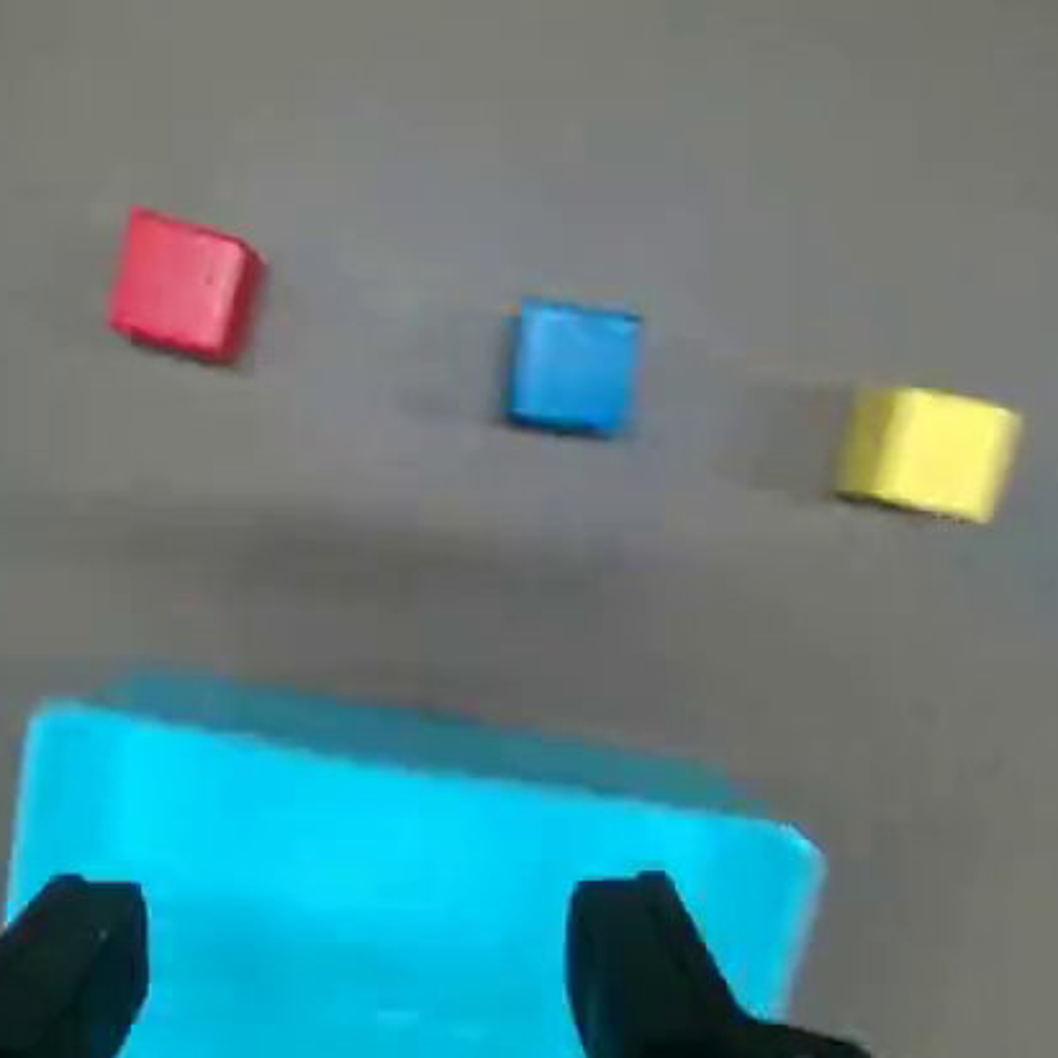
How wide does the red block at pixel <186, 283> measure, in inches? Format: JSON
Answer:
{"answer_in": 2.4}
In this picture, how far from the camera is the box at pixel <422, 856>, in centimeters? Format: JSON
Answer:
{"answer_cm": 50.4}
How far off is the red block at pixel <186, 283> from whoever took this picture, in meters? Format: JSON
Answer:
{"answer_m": 0.410}
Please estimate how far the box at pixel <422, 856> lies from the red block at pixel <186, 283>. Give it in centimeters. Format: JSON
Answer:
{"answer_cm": 29.5}
